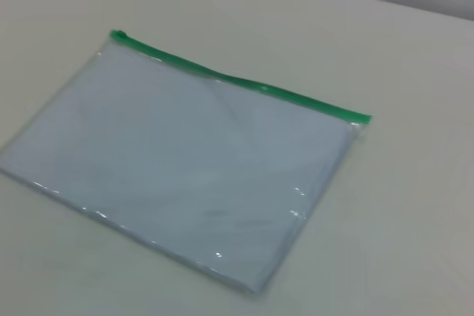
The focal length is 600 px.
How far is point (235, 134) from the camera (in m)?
0.62
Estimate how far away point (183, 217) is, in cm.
57.2
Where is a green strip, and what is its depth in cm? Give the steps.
Location: (118, 35)
Edges: (110, 36), (367, 123)
Size in pixels = √((367 - 110)² + (123 - 36)²) = 271 px
True size ≈ 31.3 cm
Depth = focal length × true size / size in pixels = 600 × 31.3 / 271 = 69.3 cm
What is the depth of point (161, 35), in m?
0.71
